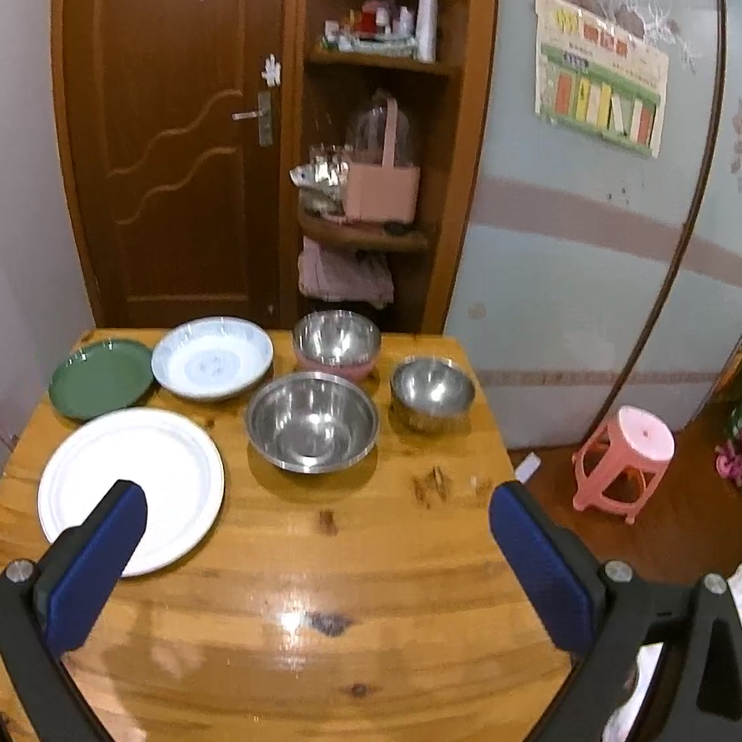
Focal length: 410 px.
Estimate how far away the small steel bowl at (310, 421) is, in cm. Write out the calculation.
True span ≈ 14.8 cm
Edges: (246, 422), (378, 422)
Span in the image = 378 − 246 = 132 px
Distance from the camera = focal length × true span / span in the image = 410 × 14.8 / 132 = 46.0 cm
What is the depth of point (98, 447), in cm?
44.7
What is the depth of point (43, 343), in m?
1.24
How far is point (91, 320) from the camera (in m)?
1.62
